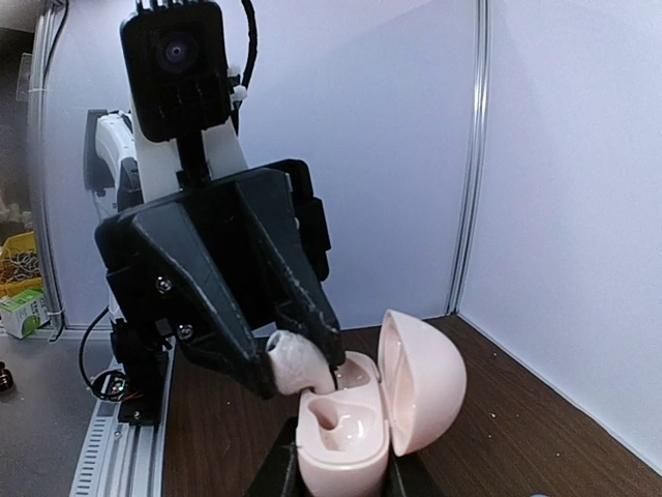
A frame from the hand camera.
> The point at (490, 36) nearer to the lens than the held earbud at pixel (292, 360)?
no
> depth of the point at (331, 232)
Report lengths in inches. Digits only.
30.7
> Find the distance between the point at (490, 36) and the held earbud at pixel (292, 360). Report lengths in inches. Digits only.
37.6
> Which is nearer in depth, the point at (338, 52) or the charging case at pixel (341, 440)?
charging case at pixel (341, 440)
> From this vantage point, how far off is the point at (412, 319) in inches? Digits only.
3.5
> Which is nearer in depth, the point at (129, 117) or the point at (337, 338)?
point at (337, 338)
